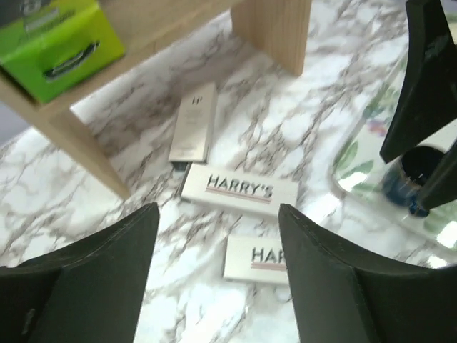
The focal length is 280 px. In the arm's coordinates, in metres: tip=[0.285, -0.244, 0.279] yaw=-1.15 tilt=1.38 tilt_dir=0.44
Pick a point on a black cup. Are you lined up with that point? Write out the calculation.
Black cup: pixel (423, 164)
Going straight down, the gripper lands at: (247, 278)
Offset right in the image ≈ 0.235 m
Offset up in the image ≈ 0.131 m
Image right, in the arm's axes = (cos(yaw), sin(yaw)) = (cos(-1.15), sin(-1.15)) = (0.408, -0.913)
Image up, in the arm's axes = (-sin(yaw), cos(yaw)) = (0.913, 0.408)
Move = offset right * image right + offset up * image up = 0.235 * (0.408, -0.913) + 0.131 * (0.913, 0.408) = (0.215, -0.161) m
Target = tip + move = (0.285, -0.244) + (0.215, -0.161) = (0.500, -0.405) m
Length of the move = sqrt(0.215^2 + (-0.161)^2) = 0.269 m
Lined up (within 0.02 m)? 0.269 >= 0.02, so no
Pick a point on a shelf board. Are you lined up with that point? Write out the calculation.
Shelf board: pixel (146, 25)
Going straight down, the gripper lands at: (247, 278)
Offset right in the image ≈ -0.093 m
Offset up in the image ≈ 0.242 m
Image right, in the arm's axes = (cos(yaw), sin(yaw)) = (cos(-1.15), sin(-1.15)) = (0.408, -0.913)
Image up, in the arm's axes = (-sin(yaw), cos(yaw)) = (0.913, 0.408)
Move = offset right * image right + offset up * image up = -0.093 * (0.408, -0.913) + 0.242 * (0.913, 0.408) = (0.183, 0.184) m
Target = tip + move = (0.285, -0.244) + (0.183, 0.184) = (0.468, -0.060) m
Length of the move = sqrt(0.183^2 + 0.184^2) = 0.260 m
Lined up (within 0.02 m)? 0.260 >= 0.02, so no
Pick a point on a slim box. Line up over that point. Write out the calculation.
Slim box: pixel (254, 259)
Going straight down, the gripper lands at: (247, 278)
Offset right in the image ≈ 0.010 m
Offset up in the image ≈ 0.024 m
Image right, in the arm's axes = (cos(yaw), sin(yaw)) = (cos(-1.15), sin(-1.15)) = (0.408, -0.913)
Image up, in the arm's axes = (-sin(yaw), cos(yaw)) = (0.913, 0.408)
Move = offset right * image right + offset up * image up = 0.010 * (0.408, -0.913) + 0.024 * (0.913, 0.408) = (0.026, 0.001) m
Target = tip + move = (0.285, -0.244) + (0.026, 0.001) = (0.311, -0.243) m
Length of the move = sqrt(0.026^2 + 0.001^2) = 0.026 m
Lined up already (within 0.02 m)? 0.026 >= 0.02, so no
